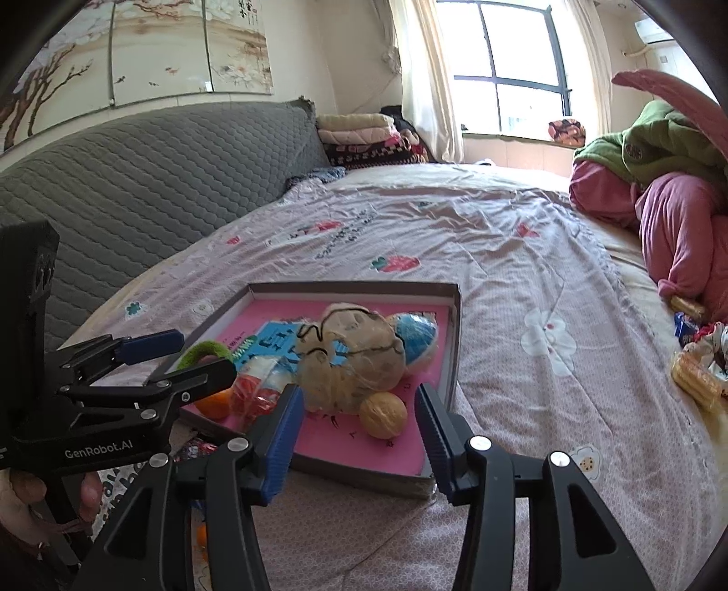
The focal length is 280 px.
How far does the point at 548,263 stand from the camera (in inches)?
14.27

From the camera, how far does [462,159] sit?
218.0cm

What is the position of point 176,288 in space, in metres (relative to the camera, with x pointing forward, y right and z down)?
(0.484, -0.382, -0.062)

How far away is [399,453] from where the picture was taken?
0.582ft

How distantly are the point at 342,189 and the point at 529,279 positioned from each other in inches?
30.35

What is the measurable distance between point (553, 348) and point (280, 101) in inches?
84.17

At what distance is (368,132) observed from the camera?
61.22 inches

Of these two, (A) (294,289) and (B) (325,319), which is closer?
(B) (325,319)

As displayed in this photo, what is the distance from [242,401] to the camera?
0.604ft

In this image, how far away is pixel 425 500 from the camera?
0.15m

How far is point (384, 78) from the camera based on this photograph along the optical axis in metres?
1.90

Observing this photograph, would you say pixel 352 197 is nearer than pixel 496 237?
No

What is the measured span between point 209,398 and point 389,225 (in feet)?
1.61

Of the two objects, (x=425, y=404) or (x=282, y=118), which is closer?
(x=425, y=404)

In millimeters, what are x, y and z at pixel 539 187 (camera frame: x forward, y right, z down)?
(677, 561, -410)

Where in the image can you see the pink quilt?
(683, 227)

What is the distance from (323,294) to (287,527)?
0.28 meters

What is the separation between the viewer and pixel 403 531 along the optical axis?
5.27 inches
